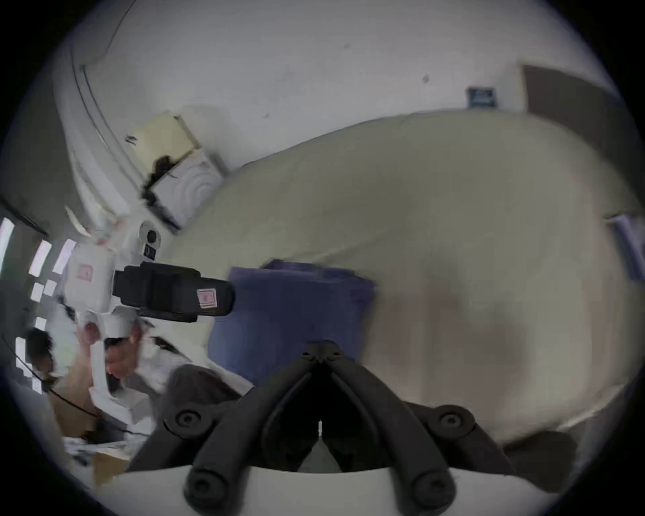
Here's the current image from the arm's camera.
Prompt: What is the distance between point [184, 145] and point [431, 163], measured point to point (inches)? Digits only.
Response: 67.2

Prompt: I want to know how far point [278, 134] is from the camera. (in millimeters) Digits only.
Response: 1087

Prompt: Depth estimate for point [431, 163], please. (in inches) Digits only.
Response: 13.5

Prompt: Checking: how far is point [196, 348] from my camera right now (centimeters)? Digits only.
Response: 32.0

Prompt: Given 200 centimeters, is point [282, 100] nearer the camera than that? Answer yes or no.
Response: Yes.

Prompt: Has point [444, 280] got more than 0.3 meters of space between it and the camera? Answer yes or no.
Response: No.

